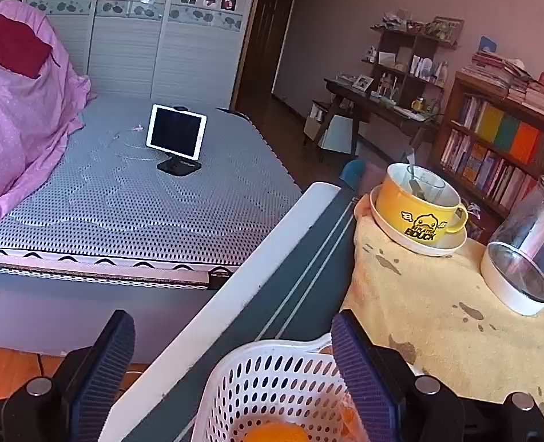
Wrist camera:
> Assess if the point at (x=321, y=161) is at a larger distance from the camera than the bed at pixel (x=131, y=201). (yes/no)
yes
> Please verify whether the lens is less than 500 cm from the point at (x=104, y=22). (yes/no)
yes
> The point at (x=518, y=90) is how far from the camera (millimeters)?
approximately 1336 mm
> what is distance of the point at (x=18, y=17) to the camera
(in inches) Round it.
approximately 52 in
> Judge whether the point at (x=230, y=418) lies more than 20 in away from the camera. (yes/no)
no
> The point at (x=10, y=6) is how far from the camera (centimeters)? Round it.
approximately 129 cm
